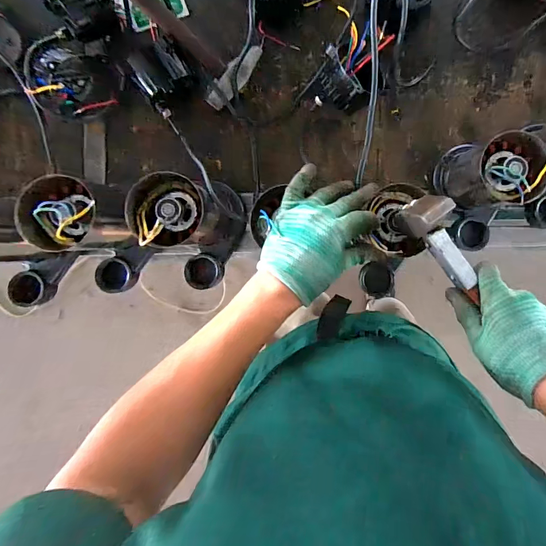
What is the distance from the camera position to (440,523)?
0.681 ft

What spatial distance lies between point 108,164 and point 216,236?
0.746 feet

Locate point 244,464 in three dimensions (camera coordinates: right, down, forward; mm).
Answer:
(-14, 123, 266)

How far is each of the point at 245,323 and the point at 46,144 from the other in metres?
0.454

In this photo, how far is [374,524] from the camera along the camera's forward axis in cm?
21.4

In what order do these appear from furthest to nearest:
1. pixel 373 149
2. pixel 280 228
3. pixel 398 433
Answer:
pixel 373 149
pixel 280 228
pixel 398 433

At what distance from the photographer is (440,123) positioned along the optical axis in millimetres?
536

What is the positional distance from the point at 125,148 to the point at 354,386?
0.537 metres

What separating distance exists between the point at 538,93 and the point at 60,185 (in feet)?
2.479

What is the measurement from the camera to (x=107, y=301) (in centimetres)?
141.7

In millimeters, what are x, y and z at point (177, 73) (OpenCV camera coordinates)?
(-142, -307, 527)

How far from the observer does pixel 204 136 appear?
22.69 inches

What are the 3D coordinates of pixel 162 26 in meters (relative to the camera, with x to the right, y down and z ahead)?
(-0.156, -0.359, 0.494)

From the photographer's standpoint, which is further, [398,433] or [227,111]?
[227,111]

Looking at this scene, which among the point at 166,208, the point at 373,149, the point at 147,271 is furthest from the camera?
the point at 147,271

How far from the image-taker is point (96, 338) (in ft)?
4.831

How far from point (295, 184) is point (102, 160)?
0.388 metres

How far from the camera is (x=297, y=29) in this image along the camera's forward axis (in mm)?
548

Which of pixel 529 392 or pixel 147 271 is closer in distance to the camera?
pixel 529 392

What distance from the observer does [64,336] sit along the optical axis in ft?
5.009

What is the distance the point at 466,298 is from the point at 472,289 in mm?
14

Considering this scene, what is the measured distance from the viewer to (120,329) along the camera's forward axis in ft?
4.772

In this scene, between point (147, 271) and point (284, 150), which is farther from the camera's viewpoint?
point (147, 271)
